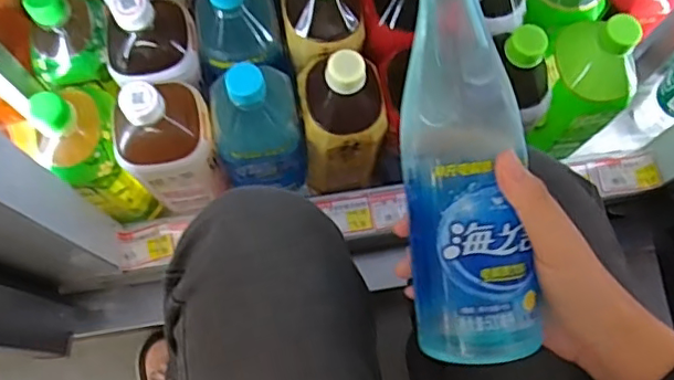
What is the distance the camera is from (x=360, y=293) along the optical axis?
0.396 meters

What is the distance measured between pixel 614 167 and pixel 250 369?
51.8 centimetres

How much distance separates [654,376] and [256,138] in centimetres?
34.6

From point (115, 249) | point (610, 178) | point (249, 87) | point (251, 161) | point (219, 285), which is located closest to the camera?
point (219, 285)

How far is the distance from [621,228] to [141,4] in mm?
609

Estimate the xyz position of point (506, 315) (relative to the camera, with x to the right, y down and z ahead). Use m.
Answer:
(0.084, 0.062, 0.306)

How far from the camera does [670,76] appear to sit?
692 mm

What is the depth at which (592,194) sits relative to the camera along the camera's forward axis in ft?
1.347

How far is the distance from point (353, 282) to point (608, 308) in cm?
15.1

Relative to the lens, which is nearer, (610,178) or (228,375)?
(228,375)

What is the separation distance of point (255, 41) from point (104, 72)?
5.47 inches

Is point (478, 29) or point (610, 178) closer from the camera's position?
point (478, 29)

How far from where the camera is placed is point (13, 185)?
43.1cm

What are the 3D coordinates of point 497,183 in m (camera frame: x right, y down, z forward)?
(0.079, -0.003, 0.302)

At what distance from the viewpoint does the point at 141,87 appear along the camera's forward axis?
0.479 m

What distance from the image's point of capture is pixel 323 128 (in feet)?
1.757

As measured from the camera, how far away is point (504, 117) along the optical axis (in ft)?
1.028

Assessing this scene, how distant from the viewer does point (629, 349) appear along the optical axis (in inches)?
12.19

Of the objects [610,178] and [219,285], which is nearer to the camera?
[219,285]

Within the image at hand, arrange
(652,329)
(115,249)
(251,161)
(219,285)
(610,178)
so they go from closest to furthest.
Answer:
(652,329)
(219,285)
(251,161)
(115,249)
(610,178)

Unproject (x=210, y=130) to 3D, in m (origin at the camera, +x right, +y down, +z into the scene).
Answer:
(-0.112, -0.052, 0.546)

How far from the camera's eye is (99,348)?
0.801 meters
